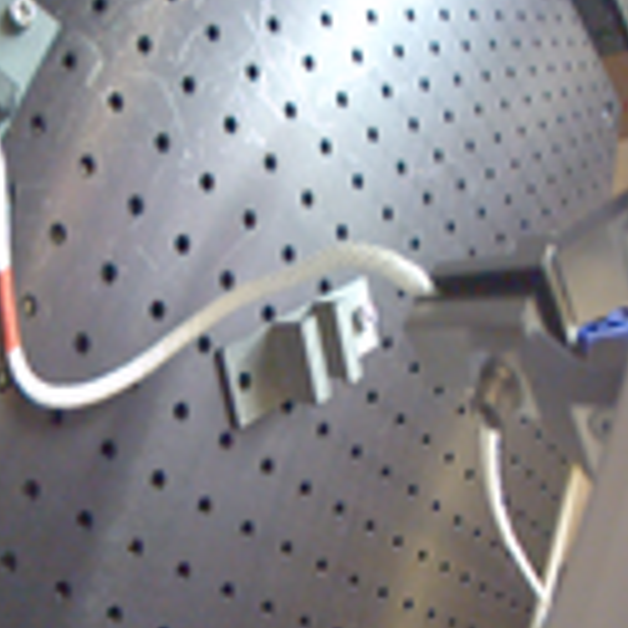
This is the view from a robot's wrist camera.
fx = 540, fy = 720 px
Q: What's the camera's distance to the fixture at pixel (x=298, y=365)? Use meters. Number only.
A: 0.239
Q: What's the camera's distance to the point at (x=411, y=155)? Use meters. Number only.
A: 0.310
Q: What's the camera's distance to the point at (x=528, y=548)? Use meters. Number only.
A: 0.391
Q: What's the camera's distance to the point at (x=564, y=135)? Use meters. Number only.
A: 0.423
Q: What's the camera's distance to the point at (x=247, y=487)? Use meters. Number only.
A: 0.246
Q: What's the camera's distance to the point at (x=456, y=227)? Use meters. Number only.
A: 0.334
